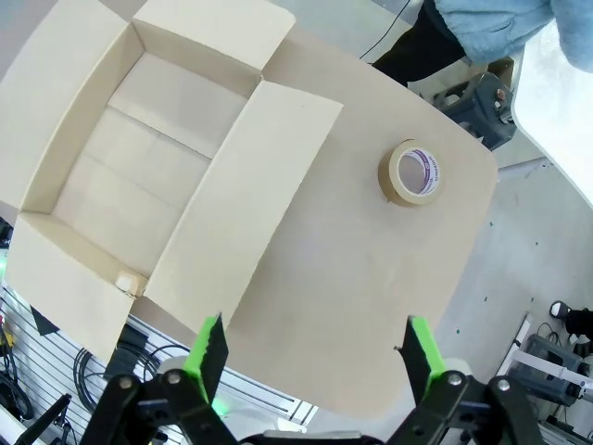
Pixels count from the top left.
From where the camera is, is the point at x=39, y=311 the more distant one compared to the point at x=380, y=251? Return a boolean. False
distance camera the point at x=495, y=360
A rough figure will do. 159cm.
So how far away from us is the point at x=140, y=254 in this picture? A rough figure will do. 50cm.
how far apart the point at x=539, y=308 and the point at x=214, y=131
A rough figure will do. 212cm.
Please tell me the depth of the point at x=214, y=131 as seen from the camera. A rough figure will do. 52cm.
What's the 3D distance the point at x=492, y=343 to the point at x=380, y=251? A rough figure will do. 154cm.
How far is the point at x=495, y=360 away from the point at x=39, y=311? A rough figure will do. 206cm.
Find the distance between the point at x=539, y=308 and the camera. A rough figure will do. 165cm.
